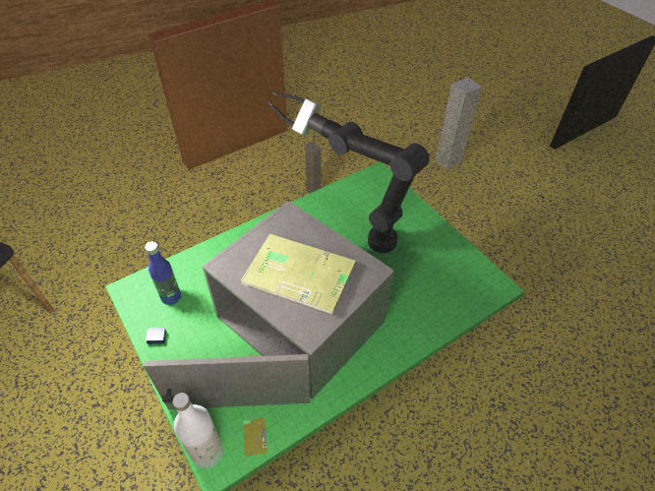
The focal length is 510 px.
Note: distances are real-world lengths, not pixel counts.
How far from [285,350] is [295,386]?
0.18 metres

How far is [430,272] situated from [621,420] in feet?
4.20

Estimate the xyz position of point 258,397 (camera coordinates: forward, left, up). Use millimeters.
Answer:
(1250, 170, -371)

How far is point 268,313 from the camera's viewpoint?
3.902 ft

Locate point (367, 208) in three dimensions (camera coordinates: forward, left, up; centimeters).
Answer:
(174.0, -13.6, 12.8)

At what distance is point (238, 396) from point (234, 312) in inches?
11.10

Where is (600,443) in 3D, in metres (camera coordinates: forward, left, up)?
(2.098, -1.121, -0.812)

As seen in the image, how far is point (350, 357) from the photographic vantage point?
54.14 inches

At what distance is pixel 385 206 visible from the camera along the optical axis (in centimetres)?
147.7

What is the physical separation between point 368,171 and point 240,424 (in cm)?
99.8

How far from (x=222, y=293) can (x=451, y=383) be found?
1.29m

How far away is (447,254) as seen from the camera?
161.3cm

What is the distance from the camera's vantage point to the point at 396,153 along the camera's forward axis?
134.1 cm

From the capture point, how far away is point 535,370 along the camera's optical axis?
7.556ft

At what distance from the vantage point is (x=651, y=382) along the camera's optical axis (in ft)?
7.45

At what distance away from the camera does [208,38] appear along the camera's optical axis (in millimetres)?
2645

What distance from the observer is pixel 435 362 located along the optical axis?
2.32 meters

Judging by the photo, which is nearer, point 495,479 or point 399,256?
point 399,256

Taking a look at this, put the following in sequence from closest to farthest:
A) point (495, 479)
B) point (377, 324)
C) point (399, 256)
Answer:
point (377, 324)
point (399, 256)
point (495, 479)

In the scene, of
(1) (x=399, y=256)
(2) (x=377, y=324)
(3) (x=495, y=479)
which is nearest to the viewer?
(2) (x=377, y=324)

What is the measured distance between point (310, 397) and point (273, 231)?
43.7 centimetres
